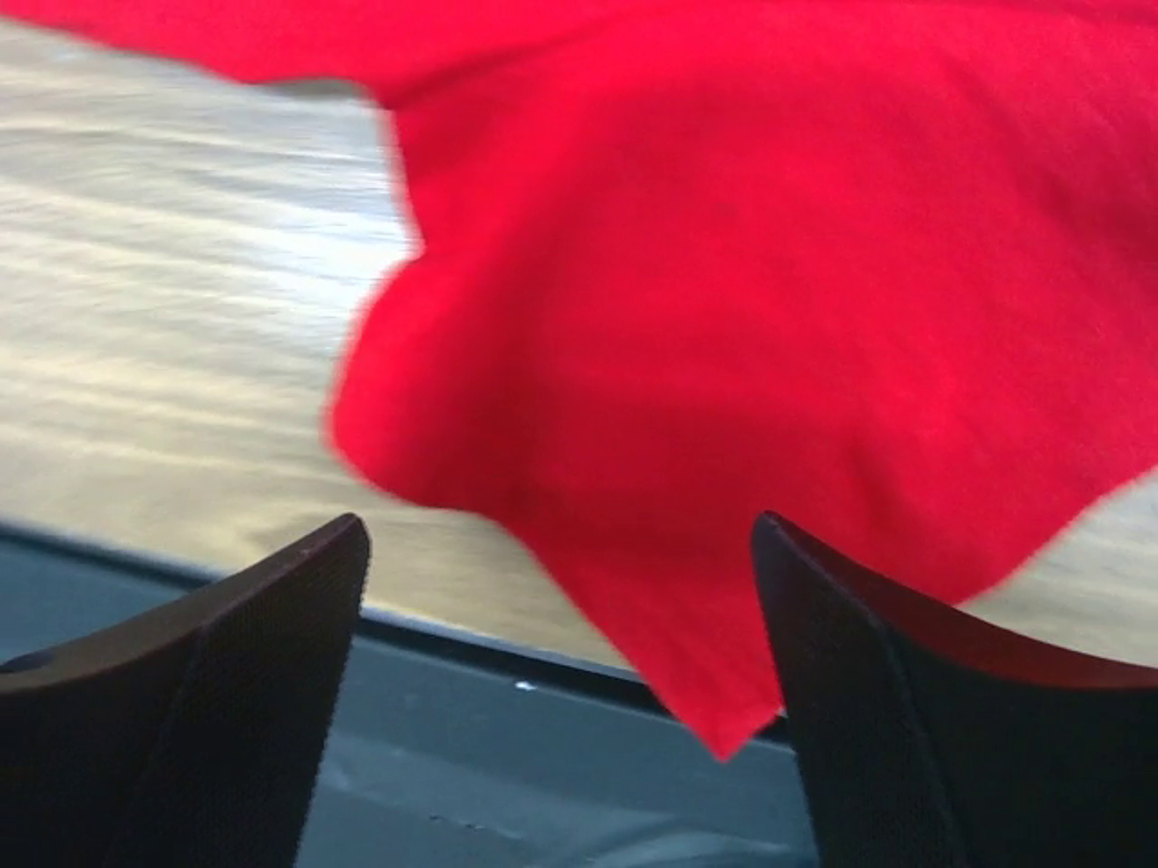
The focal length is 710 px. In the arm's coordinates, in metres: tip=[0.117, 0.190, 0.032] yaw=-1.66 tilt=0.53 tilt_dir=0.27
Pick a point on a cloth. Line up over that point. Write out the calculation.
Cloth: pixel (802, 261)
Spot straight below the gripper: (578, 484)
Gap right in the image ≈ 0.046 m
Gap up in the image ≈ 0.053 m
Image right, in the arm's axes = (cos(yaw), sin(yaw)) = (cos(-1.66), sin(-1.66)) = (-0.089, -0.996)
Image up, in the arm's axes = (-sin(yaw), cos(yaw)) = (0.996, -0.089)
Move = gap right × image right + gap up × image up = 0.046 × (-0.089, -0.996) + 0.053 × (0.996, -0.089) = (0.049, -0.051) m
New position = tip + move = (0.117, 0.190) + (0.049, -0.051) = (0.166, 0.139) m
Length of the move = √(0.049² + (-0.051)²) = 0.071 m
Lined up before moving (within 0.02 m)? 0.071 ≥ 0.02, so no
